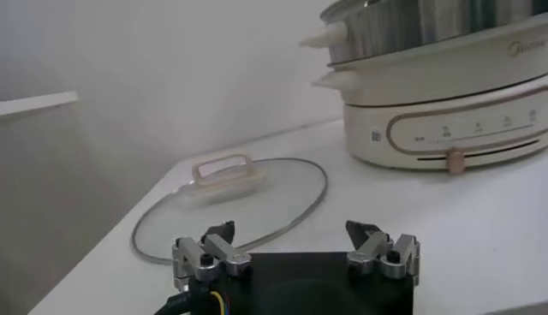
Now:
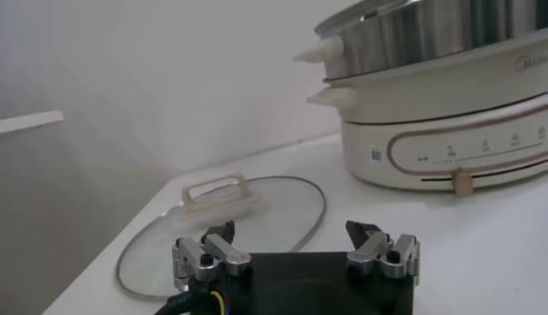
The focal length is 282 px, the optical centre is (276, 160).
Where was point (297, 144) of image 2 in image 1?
[301, 129]
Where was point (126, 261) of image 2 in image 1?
[140, 232]
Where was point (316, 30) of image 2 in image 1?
[321, 16]
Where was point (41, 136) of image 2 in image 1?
[54, 118]
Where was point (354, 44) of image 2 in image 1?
[358, 29]
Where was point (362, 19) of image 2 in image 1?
[366, 4]
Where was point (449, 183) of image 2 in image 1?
[444, 162]
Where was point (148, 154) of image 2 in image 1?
[157, 137]
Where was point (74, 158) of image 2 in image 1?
[85, 140]
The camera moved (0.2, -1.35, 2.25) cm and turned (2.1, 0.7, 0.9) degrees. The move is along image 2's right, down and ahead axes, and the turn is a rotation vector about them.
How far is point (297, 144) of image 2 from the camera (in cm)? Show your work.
Same point in image 1: (301, 129)
Lens distortion: small
With the camera's turn undone = (301, 129) rotated by (-2.1, -0.7, -0.9) degrees = (297, 139)
Parallax in y = 139 − 144 = -5 px, too small to triangulate
Estimated depth ≈ 71.0 cm
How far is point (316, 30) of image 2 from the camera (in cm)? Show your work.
Same point in image 1: (321, 16)
Lens distortion: small
With the camera's turn undone = (321, 16) rotated by (-2.1, -0.7, -0.9) degrees = (315, 28)
Parallax in y = 28 − 30 = -2 px, too small to triangulate
Estimated depth ≈ 38.2 cm
